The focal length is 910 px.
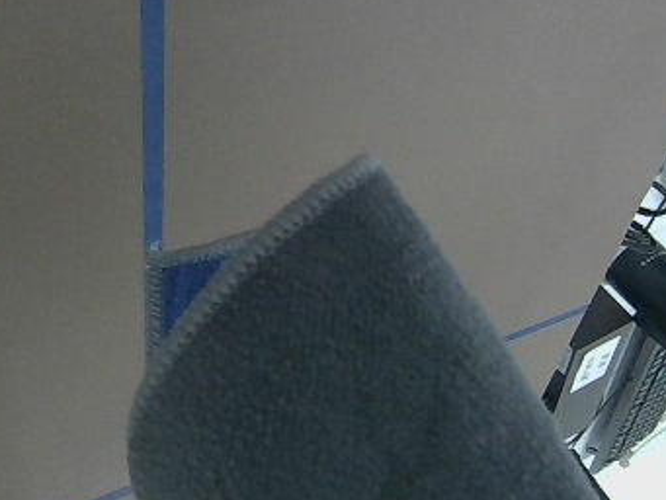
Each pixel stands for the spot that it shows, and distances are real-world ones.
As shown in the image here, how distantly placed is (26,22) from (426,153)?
0.252 m

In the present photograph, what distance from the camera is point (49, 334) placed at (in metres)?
0.454

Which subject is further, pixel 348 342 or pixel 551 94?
pixel 551 94

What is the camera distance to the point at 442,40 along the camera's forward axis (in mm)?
460

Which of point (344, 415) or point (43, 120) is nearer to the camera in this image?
point (344, 415)

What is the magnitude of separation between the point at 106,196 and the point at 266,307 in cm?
26.7

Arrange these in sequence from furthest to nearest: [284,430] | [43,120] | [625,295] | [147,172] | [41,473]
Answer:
[625,295] → [41,473] → [147,172] → [43,120] → [284,430]

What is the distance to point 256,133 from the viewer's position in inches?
17.12

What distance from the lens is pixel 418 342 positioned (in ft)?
0.547

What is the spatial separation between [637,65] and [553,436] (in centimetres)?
44.6

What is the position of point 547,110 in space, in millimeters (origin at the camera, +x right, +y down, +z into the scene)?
(129, -84, 552)

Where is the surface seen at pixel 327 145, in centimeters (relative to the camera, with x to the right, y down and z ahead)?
(-0.3, -5.4, 46.8)

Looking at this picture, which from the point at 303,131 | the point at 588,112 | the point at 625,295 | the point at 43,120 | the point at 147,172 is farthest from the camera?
the point at 625,295

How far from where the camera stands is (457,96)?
49.7cm

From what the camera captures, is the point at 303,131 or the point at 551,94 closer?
the point at 303,131

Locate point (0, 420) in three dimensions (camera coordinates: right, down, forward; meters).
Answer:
(-0.178, 0.092, 0.481)

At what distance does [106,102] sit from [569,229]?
1.325ft

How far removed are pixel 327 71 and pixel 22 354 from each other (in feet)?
0.684

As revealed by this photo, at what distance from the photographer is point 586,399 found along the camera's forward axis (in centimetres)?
108.4

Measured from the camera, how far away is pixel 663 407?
1442mm

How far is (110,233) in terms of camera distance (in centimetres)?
42.8

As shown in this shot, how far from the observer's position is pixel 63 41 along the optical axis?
0.344 meters

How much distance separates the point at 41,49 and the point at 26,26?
1.2 cm
